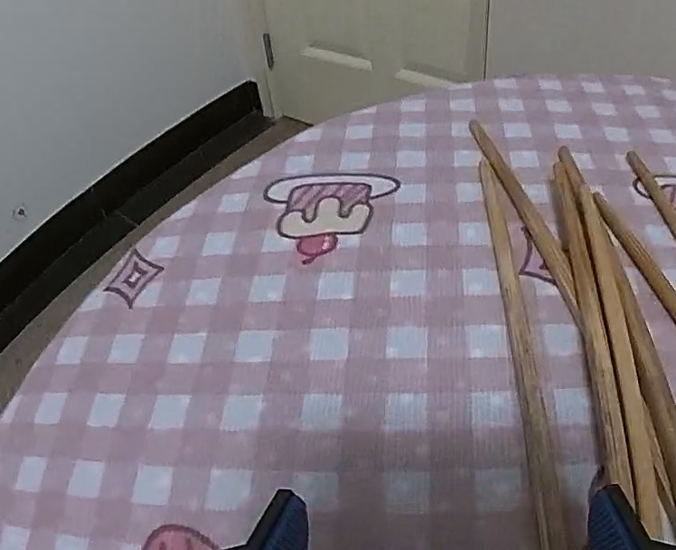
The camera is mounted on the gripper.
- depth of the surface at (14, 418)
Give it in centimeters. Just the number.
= 17.1
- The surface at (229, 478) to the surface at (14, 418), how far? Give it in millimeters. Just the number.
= 91
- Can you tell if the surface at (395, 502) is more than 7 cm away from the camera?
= Yes
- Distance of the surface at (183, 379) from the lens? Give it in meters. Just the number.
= 0.171
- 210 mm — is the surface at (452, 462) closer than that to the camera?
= Yes
